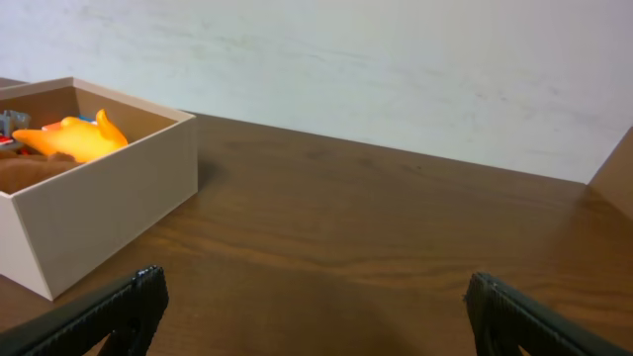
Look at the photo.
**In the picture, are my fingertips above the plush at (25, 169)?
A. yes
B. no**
B

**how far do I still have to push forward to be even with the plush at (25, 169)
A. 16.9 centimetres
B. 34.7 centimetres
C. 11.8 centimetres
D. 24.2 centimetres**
A

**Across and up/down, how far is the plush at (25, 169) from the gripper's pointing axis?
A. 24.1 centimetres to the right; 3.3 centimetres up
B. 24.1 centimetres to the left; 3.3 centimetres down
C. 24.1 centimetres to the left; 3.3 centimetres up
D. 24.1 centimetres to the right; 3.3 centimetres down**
B

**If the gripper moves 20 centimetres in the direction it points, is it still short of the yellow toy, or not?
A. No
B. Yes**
B

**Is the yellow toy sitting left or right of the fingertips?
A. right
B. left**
B

